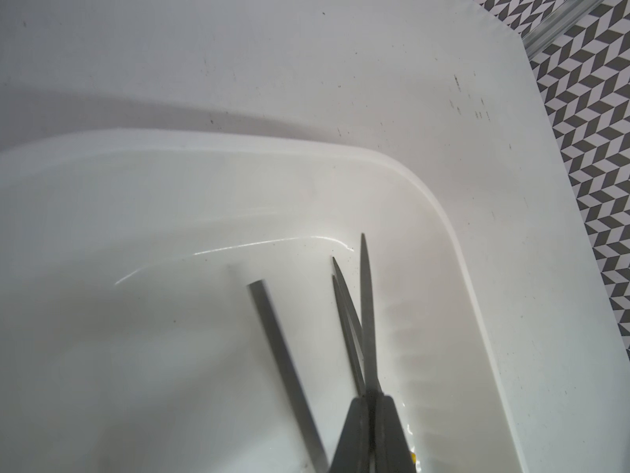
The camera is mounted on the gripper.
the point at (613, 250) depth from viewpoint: 436 millimeters
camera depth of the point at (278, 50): 203 millimeters
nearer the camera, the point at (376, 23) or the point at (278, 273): the point at (278, 273)
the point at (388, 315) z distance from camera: 175 millimeters
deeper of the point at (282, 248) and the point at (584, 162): the point at (584, 162)
